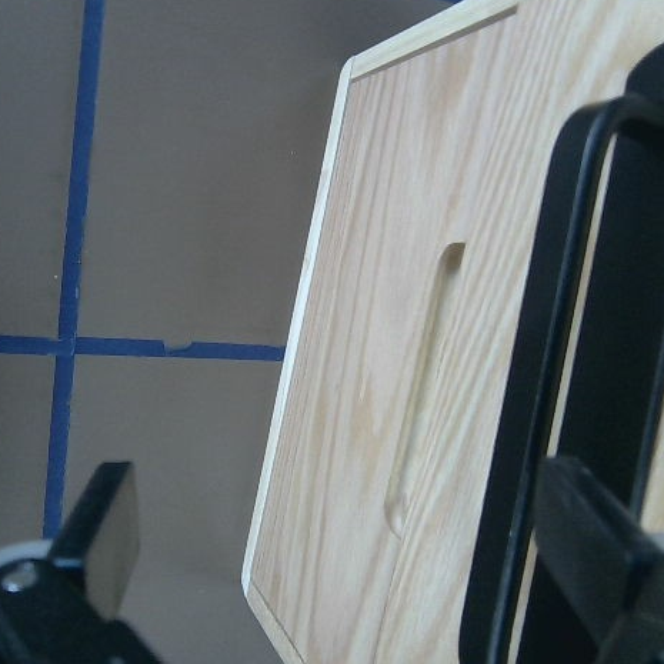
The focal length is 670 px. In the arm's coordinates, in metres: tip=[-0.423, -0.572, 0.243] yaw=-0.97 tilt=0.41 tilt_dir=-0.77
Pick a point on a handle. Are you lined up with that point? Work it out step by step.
Handle: pixel (654, 120)
Going straight down, the gripper lands at: (150, 337)
Error right in the image ≈ 0.090 m
Error up in the image ≈ 0.087 m
Image right, in the arm's axes = (cos(yaw), sin(yaw)) = (cos(-0.97), sin(-0.97)) = (0.565, -0.825)
Image up, in the arm's axes = (-sin(yaw), cos(yaw)) = (0.825, 0.565)
Move = error right × image right + error up × image up = 0.090 × (0.565, -0.825) + 0.087 × (0.825, 0.565) = (0.123, -0.025) m
Goal = tip + move = (-0.423, -0.572) + (0.123, -0.025) = (-0.300, -0.597) m
Distance to move = √(0.123² + (-0.025)²) = 0.126 m
Lined up (within 0.02 m)? 0.126 ≥ 0.02, so no
